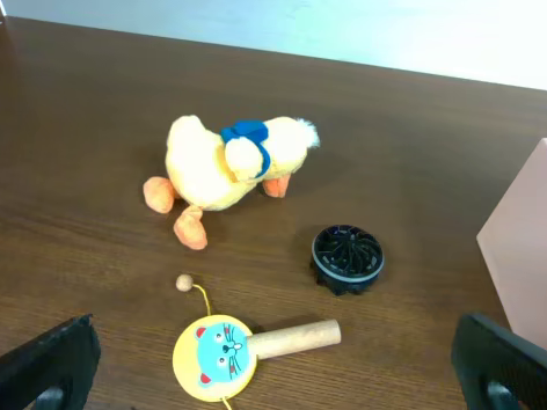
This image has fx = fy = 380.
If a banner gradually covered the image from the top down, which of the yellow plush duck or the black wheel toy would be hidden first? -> the yellow plush duck
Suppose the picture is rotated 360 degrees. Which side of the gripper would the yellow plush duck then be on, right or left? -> left
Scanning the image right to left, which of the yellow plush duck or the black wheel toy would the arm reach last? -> the yellow plush duck
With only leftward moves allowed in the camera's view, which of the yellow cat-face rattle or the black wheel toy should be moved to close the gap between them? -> the black wheel toy
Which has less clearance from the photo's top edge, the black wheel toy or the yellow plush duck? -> the yellow plush duck
